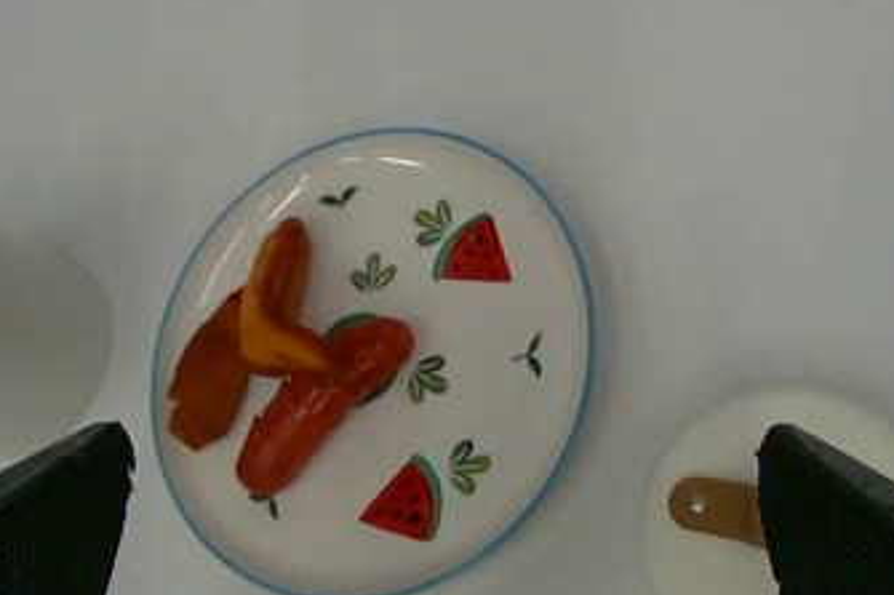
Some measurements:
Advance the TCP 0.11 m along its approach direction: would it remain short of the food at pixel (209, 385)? Yes
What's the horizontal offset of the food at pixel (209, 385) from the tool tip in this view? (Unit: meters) Left: 0.106 m
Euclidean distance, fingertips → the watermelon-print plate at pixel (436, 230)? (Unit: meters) 0.314 m
